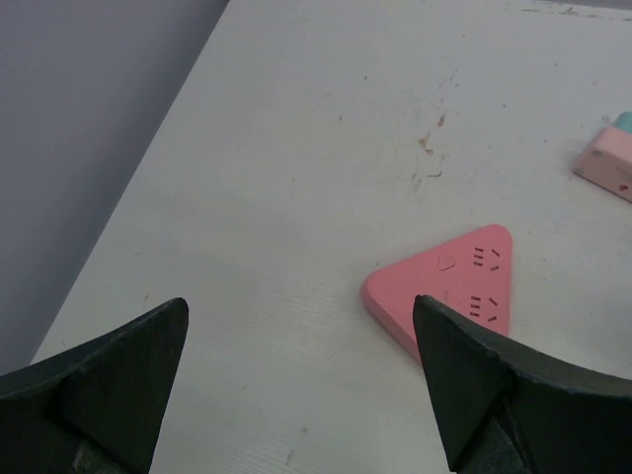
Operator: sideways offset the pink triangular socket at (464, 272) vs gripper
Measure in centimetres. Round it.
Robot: 12 centimetres right
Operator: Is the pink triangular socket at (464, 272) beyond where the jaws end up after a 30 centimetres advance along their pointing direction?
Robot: Nope
